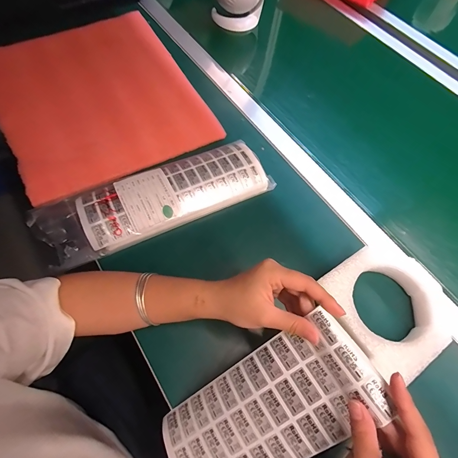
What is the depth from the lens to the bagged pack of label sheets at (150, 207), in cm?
42.8
